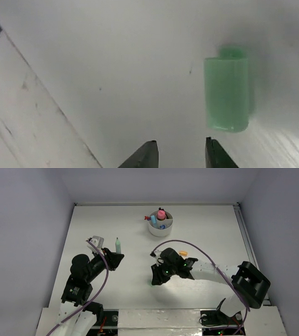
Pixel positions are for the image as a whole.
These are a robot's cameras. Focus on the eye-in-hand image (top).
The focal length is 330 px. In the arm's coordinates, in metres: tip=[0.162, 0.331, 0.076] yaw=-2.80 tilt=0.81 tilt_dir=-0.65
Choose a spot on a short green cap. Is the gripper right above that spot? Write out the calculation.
Short green cap: pixel (226, 95)
Where the gripper would land: (216, 126)
Error right in the image ≈ 0.007 m
Error up in the image ≈ 0.019 m
Image right, in the arm's axes = (cos(yaw), sin(yaw)) = (cos(-2.80), sin(-2.80)) = (-0.942, -0.335)
Image up, in the arm's axes = (-sin(yaw), cos(yaw)) = (0.335, -0.942)
Move = error right × image right + error up × image up = 0.007 × (-0.942, -0.335) + 0.019 × (0.335, -0.942) = (0.000, -0.020) m
Goal = tip + move = (0.162, 0.331) + (0.000, -0.020) = (0.162, 0.311) m
Length of the move = √(0.000² + (-0.020)²) = 0.02000 m
Lined up (within 0.02 m)? 0.02000 ≥ 0.02, so no
